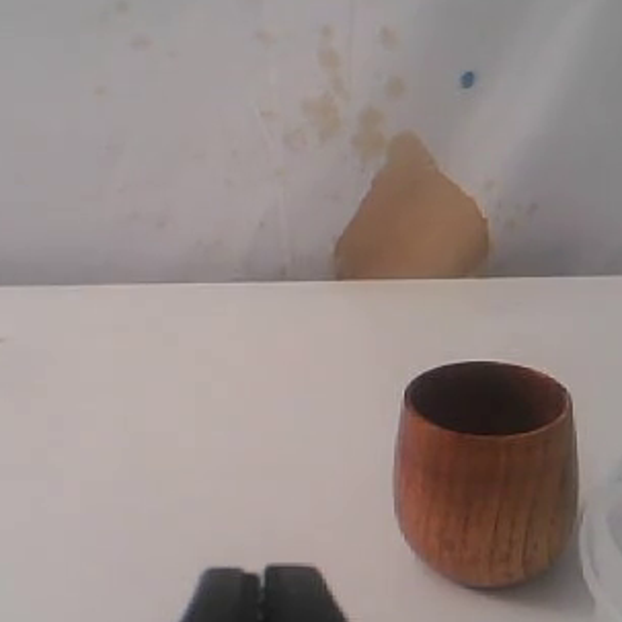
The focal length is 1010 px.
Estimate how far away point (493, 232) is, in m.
0.700
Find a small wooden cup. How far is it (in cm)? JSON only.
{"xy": [487, 440], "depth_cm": 37.9}
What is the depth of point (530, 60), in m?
0.629
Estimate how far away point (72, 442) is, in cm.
53.3
